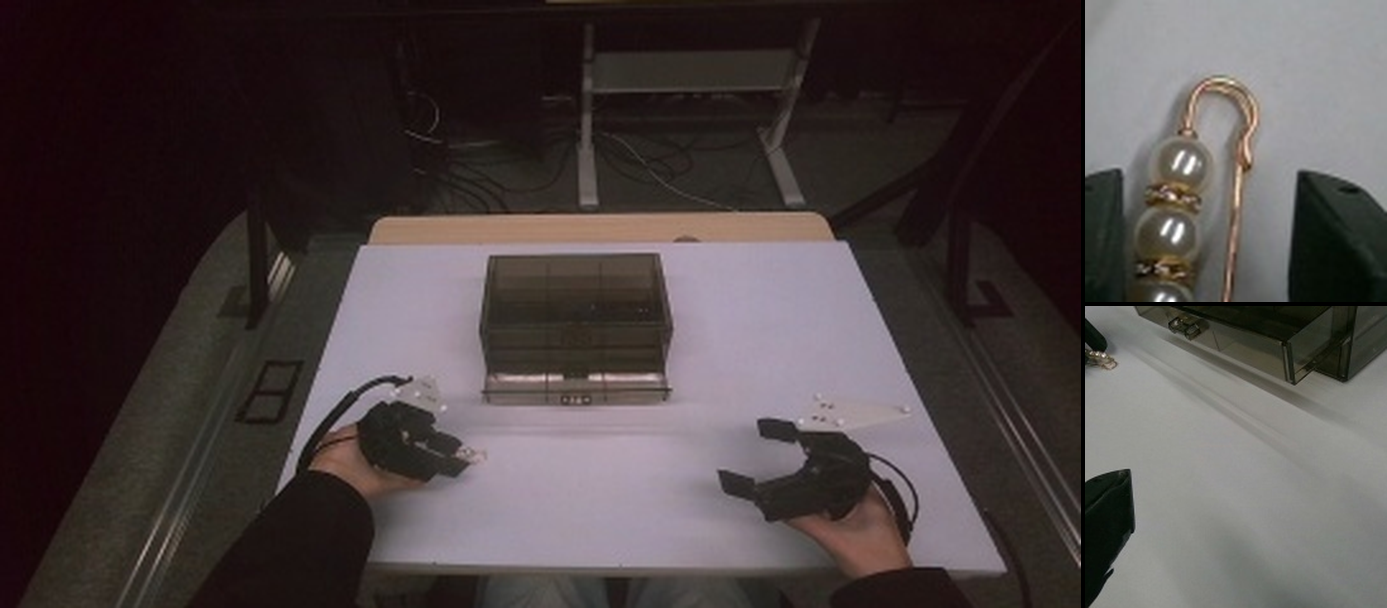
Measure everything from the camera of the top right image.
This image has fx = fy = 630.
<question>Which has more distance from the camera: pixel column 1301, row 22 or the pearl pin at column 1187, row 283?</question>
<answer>pixel column 1301, row 22</answer>
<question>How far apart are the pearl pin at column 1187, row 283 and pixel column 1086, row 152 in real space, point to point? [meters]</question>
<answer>0.033 m</answer>
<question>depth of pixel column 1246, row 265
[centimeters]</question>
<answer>12.3 cm</answer>
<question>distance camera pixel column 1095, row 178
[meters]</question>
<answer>0.108 m</answer>
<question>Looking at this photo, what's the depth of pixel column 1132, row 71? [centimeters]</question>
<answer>12.9 cm</answer>
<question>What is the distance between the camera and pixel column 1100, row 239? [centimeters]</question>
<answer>7.8 cm</answer>
